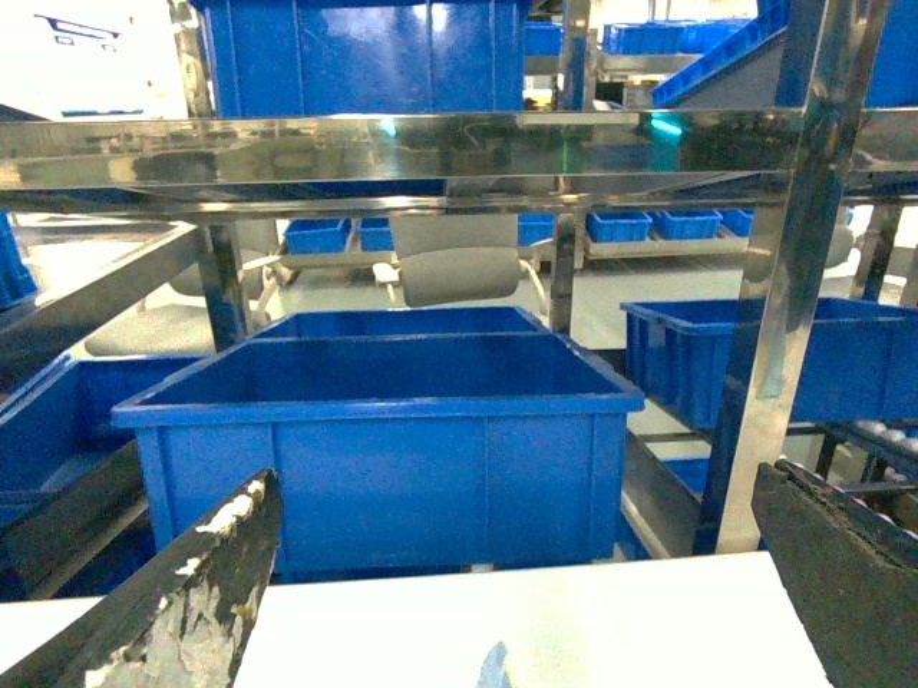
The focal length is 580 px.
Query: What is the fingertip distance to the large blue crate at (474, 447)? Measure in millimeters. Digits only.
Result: 422
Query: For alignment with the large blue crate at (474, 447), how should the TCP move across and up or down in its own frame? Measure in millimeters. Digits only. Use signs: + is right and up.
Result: -8, -265
